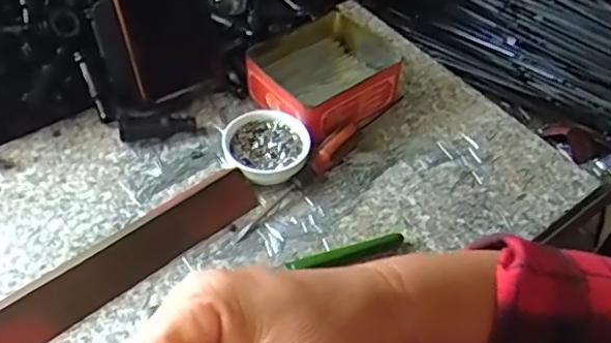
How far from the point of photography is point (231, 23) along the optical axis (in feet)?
1.965

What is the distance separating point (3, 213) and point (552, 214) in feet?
1.500

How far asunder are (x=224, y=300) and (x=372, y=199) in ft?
1.019

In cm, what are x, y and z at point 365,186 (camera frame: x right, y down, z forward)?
(5.3, 1.4, 51.7)

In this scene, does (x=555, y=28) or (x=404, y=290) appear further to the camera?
(x=555, y=28)

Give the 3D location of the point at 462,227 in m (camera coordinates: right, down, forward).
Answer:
(0.133, 0.048, 0.488)

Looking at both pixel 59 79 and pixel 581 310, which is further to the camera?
pixel 59 79

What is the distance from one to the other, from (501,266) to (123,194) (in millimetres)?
330

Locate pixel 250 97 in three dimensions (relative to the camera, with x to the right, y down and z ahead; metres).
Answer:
(-0.052, -0.070, 0.584)

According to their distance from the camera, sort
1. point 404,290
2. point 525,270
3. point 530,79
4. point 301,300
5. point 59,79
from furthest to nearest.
1. point 530,79
2. point 59,79
3. point 525,270
4. point 404,290
5. point 301,300

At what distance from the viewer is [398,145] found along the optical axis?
21.76 inches

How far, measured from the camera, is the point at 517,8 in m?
0.654

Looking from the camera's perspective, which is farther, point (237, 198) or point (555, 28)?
point (555, 28)

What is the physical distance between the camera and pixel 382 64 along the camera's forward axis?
1.970 feet

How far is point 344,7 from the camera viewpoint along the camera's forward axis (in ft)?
2.323

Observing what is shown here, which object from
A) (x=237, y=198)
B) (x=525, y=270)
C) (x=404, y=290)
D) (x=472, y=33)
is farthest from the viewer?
(x=472, y=33)

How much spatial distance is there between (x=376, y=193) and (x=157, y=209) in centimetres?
18.5

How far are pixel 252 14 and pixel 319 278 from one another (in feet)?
1.421

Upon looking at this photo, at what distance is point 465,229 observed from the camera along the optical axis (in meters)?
0.486

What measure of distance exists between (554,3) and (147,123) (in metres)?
0.446

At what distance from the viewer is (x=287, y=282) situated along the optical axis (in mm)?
220

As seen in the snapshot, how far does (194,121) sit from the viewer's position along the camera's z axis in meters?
0.551

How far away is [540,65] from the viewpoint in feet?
2.013
